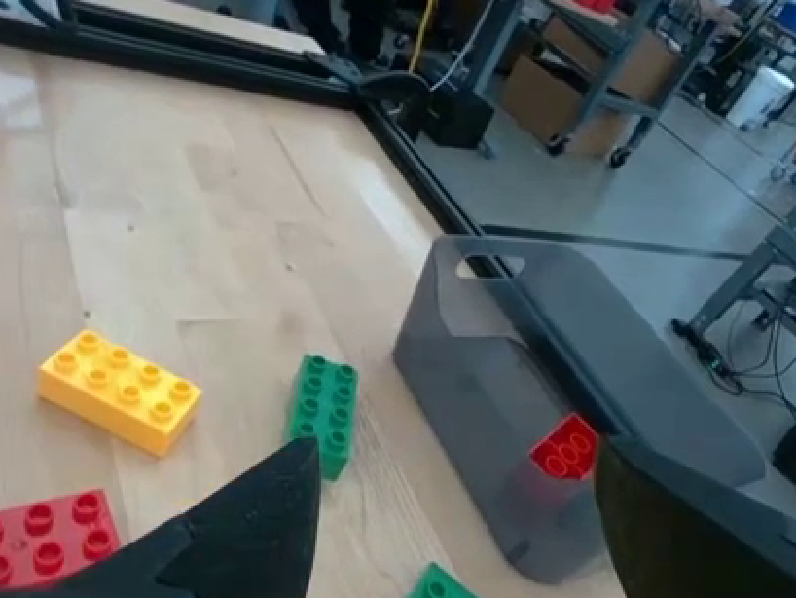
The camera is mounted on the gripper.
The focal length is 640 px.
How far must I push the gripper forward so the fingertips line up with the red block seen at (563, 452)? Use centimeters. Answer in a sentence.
The axial distance from the jaws to the red block seen at (563, 452) is 22.3 cm.

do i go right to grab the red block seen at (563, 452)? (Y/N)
Y

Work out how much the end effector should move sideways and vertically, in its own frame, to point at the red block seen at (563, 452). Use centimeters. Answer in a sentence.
It's 8.5 cm to the right and 12.4 cm down in the gripper's frame.

